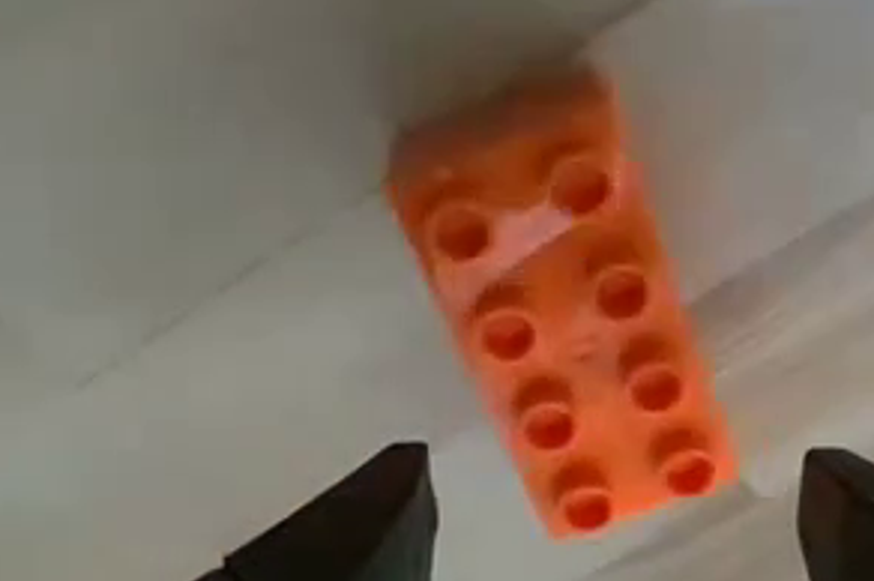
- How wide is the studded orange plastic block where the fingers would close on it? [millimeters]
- 30mm.
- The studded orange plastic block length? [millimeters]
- 64mm.
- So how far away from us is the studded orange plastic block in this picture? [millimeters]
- 124mm.
